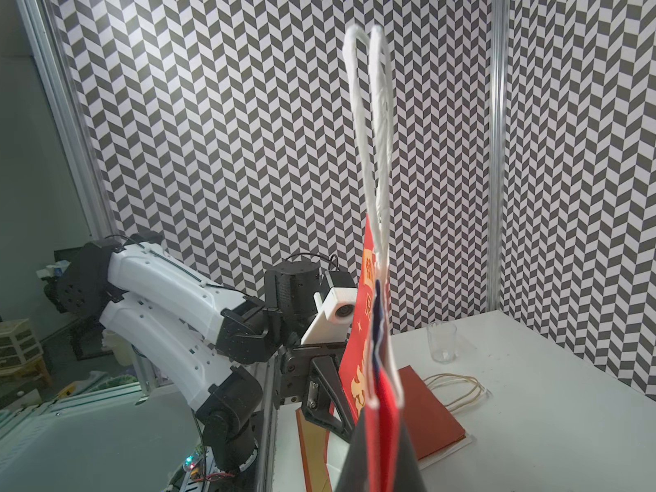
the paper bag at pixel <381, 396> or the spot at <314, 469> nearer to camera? the paper bag at pixel <381, 396>
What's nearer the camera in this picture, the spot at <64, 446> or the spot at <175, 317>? the spot at <175, 317>
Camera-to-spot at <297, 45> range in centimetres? 67 centimetres
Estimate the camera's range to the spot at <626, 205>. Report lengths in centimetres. 45 centimetres
